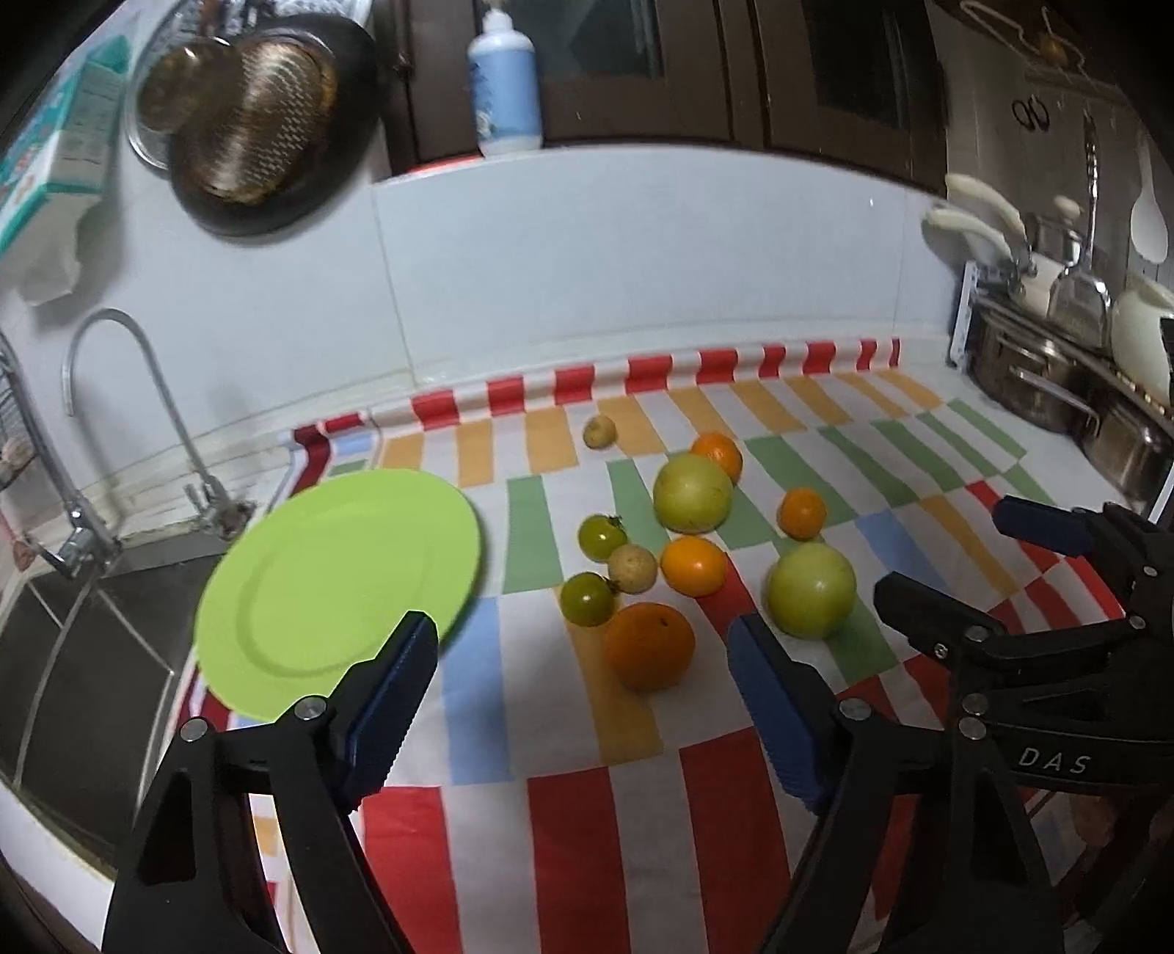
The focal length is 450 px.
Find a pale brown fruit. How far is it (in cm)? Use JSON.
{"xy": [633, 567], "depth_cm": 23.7}
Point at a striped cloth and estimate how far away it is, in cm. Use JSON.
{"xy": [566, 830], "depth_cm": 14.9}
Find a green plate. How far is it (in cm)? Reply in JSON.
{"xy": [294, 588], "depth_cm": 26.4}
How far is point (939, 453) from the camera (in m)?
0.322
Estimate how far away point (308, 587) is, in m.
0.264
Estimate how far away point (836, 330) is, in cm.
44.9
